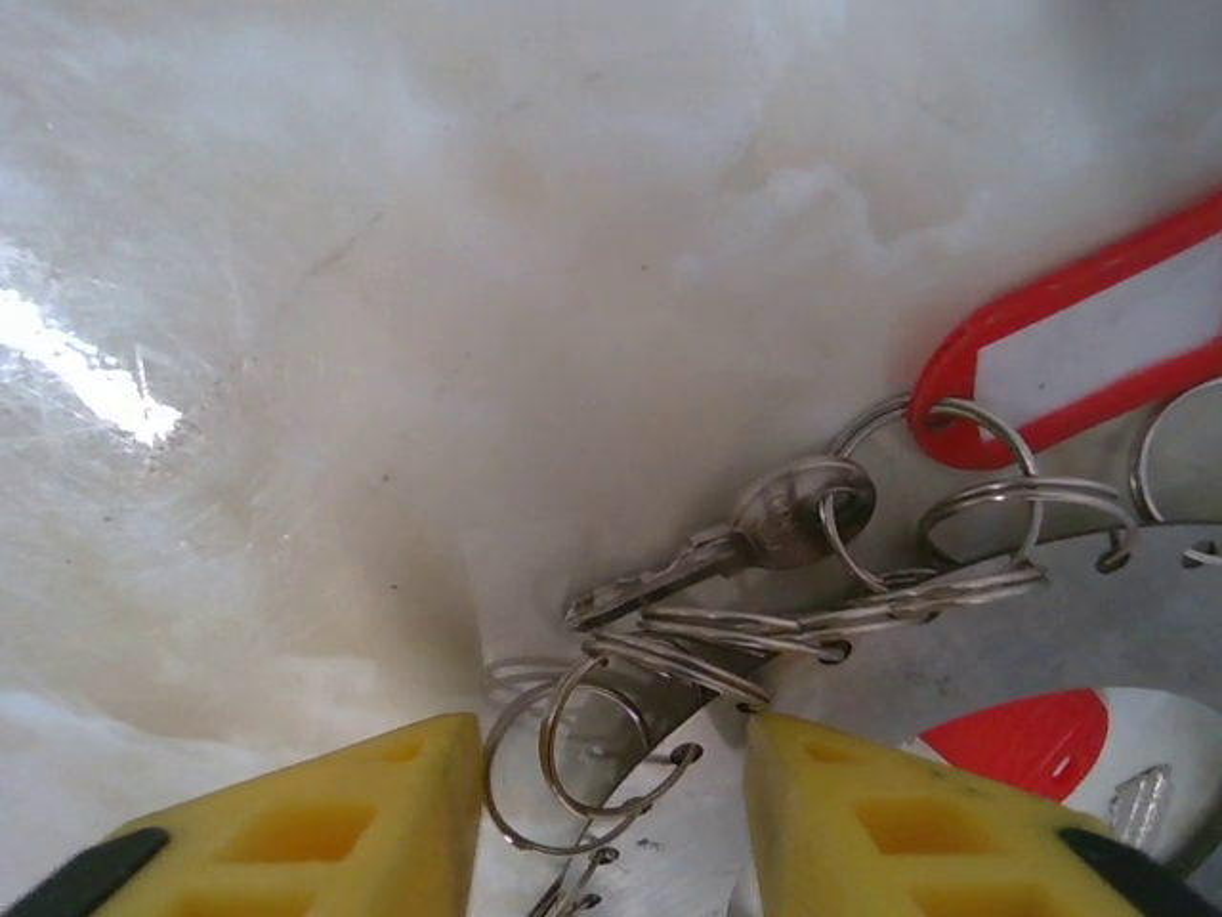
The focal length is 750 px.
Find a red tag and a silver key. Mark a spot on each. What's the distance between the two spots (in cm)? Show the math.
Red tag: at (1114, 333), depth ≈ 8.4 cm
Silver key: at (774, 533), depth ≈ 9.1 cm
Gap across the image ≈ 4.4 cm
Depth gap = 9.1 - 8.4 = 0.7 cm
Straight-line distance = √(gap across the image² + depth gap²) = √(4.4² + 0.7²) = 4.5 cm
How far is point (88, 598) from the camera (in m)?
0.083
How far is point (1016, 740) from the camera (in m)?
0.109
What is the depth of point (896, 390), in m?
0.084
